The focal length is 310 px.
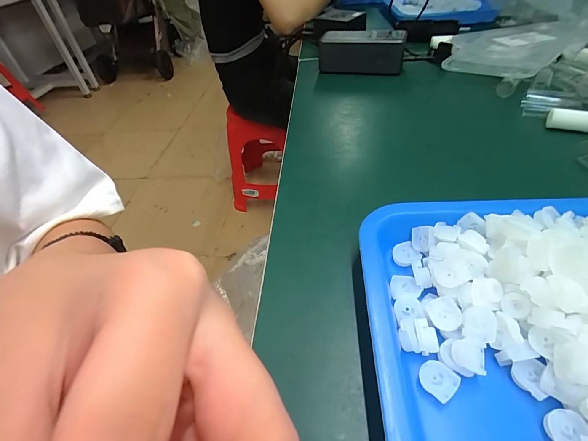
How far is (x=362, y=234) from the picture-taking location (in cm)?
22.0

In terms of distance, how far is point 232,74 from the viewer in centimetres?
98.6

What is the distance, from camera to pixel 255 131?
1.153 meters

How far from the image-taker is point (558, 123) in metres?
0.341

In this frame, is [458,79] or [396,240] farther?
[458,79]

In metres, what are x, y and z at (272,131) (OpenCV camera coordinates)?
(-0.075, -0.311, 1.099)

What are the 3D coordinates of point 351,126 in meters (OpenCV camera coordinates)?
(0.071, -0.117, 0.389)

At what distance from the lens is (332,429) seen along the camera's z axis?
16.2cm

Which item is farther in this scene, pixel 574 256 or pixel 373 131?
pixel 373 131

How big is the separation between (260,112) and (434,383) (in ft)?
3.294

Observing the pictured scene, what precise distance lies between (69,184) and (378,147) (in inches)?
12.11

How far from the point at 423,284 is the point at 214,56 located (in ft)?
3.299

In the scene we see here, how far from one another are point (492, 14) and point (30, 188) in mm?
860

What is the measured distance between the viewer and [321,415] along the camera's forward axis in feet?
0.552

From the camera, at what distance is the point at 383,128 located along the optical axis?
0.387 metres

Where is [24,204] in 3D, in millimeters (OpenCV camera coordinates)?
(-200, -12, 233)

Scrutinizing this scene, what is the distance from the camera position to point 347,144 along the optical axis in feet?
1.176

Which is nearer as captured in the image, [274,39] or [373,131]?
[373,131]

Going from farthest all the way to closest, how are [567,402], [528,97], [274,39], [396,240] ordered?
[274,39], [528,97], [396,240], [567,402]

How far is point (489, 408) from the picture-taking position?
0.163m

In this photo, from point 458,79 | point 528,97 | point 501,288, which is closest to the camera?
point 501,288

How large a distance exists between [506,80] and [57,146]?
516 millimetres

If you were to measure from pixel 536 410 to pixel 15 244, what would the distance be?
0.348 meters
